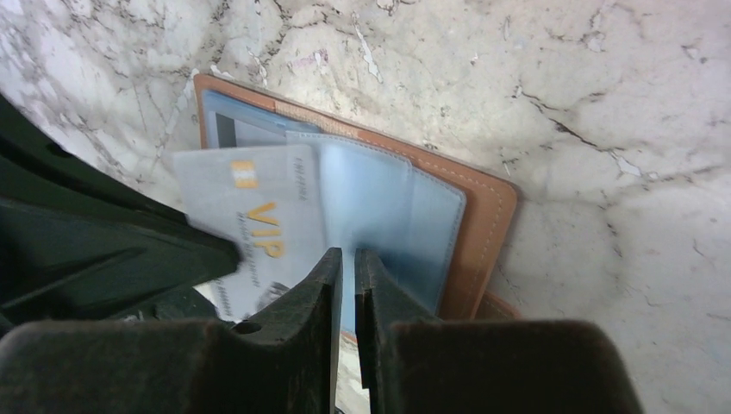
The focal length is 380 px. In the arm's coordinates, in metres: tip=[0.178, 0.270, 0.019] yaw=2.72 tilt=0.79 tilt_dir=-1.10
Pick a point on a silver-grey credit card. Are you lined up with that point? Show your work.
Silver-grey credit card: pixel (250, 187)
Where the gripper would land if it went straight down: (355, 253)
Gap right in the image ~ -0.038 m
Gap up in the image ~ 0.024 m
Image right, in the arm's axes = (cos(yaw), sin(yaw)) = (cos(2.72), sin(2.72)) = (-0.912, 0.409)
Image up, in the arm's axes = (-sin(yaw), cos(yaw)) = (-0.409, -0.912)
Move = gap right * image right + gap up * image up = -0.038 * (-0.912, 0.409) + 0.024 * (-0.409, -0.912) = (0.025, -0.037) m
New position = tip + move = (0.178, 0.270) + (0.025, -0.037) = (0.203, 0.233) m
Distance to move = sqrt(0.025**2 + (-0.037)**2) = 0.045 m
Lined up (within 0.02 m)? 0.045 >= 0.02, so no
